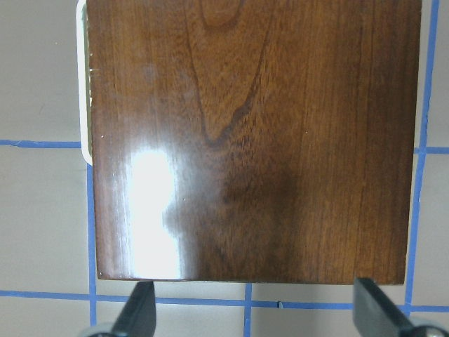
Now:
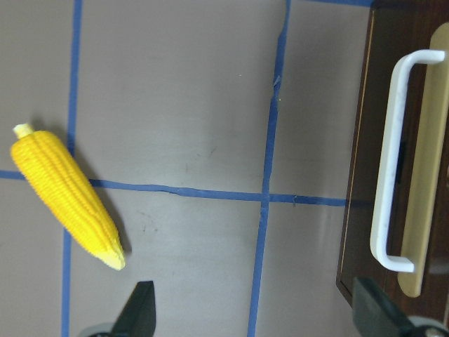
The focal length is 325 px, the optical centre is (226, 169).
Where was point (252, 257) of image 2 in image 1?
[85, 197]
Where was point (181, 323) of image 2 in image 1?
[33, 257]
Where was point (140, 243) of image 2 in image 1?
out of view
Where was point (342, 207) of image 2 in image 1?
hidden
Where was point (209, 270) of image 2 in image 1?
[51, 210]
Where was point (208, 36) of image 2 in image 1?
[28, 13]
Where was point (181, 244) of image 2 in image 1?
[26, 189]
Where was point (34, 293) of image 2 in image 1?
out of view
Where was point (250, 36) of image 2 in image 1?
[60, 10]
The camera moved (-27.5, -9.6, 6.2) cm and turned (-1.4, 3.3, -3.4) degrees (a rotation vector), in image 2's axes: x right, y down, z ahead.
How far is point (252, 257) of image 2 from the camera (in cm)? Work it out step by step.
Same point in image 1: (85, 197)
Lens distortion: small
With the camera's turn undone = (85, 197) rotated by (1.4, -3.3, 3.4) degrees = (61, 180)
Shift in x = 61 − 252 = -191 px
Pixels from centre = 61 − 226 = -165 px
Depth = (focal length × move right − pixels from centre × move ahead) / shift = (325 × (-27.5) − (-165) × 6.2) / (-191) = (-8937.5 − (-1023)) / (-191) = -7914.5 / (-191) = 41.4 cm
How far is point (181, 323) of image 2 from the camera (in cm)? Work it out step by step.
Same point in image 1: (33, 257)
Lens distortion: small
With the camera's turn undone = (33, 257) rotated by (1.4, -3.3, 3.4) degrees = (3, 239)
Shift in x = 3 − 181 = -178 px
Pixels from centre = 3 − 226 = -223 px
Depth = (focal length × move right − pixels from centre × move ahead) / shift = (325 × (-27.5) − (-223) × 6.2) / (-178) = (-8937.5 − (-1382.6)) / (-178) = -7554.9 / (-178) = 42.4 cm
